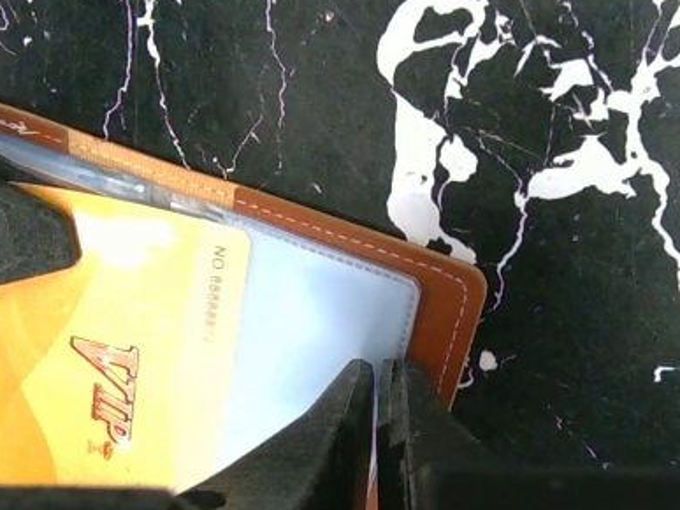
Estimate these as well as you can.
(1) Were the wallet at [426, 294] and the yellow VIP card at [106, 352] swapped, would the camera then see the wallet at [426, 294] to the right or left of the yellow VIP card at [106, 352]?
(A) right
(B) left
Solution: B
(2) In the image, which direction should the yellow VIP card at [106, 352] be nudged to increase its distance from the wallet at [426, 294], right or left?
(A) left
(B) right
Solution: A
